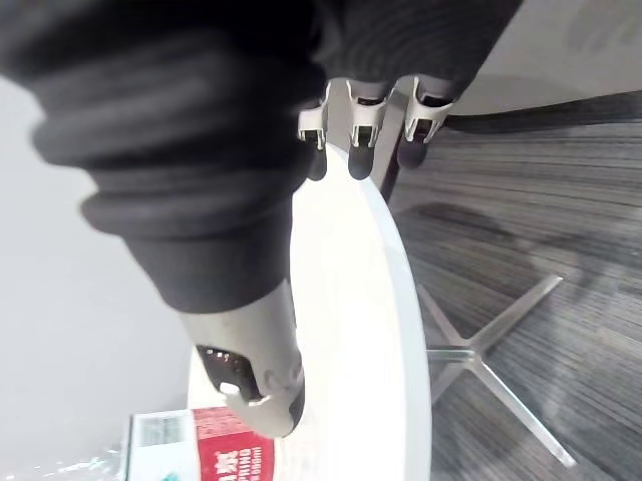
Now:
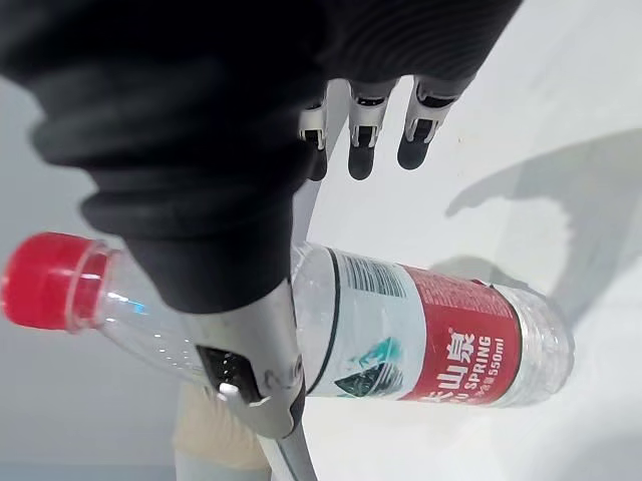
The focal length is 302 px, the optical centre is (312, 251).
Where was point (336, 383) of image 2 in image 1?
out of view
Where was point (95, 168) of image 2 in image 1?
on the gripper
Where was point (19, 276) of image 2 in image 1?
out of view
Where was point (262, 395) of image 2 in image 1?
on the gripper
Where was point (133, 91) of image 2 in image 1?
on the gripper
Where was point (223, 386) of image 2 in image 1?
on the gripper
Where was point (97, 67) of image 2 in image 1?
on the gripper
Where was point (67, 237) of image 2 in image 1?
out of view
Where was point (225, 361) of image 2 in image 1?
on the gripper
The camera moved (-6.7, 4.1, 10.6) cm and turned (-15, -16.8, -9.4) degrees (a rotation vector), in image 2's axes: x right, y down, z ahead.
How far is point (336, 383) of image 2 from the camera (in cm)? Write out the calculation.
Same point in image 1: out of view, so can't triangulate
Depth ≈ 10.5 cm
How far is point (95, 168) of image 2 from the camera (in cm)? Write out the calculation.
Same point in image 1: it moves with the camera, so can't triangulate
Depth ≈ 5.1 cm
